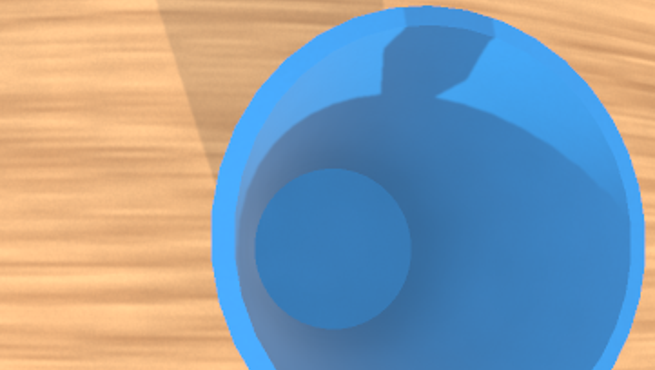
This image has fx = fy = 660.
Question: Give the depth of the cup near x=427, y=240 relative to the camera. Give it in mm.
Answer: Close to 161 millimetres.

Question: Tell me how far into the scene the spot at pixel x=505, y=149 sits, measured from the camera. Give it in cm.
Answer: It's about 12.0 centimetres away.

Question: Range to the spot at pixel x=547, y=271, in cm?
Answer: About 11.5 centimetres.

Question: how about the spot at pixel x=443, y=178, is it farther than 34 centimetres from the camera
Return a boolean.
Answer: false

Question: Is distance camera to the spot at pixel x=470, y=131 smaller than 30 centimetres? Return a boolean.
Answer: true

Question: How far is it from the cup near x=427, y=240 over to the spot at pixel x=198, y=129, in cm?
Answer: Close to 6.3 centimetres.

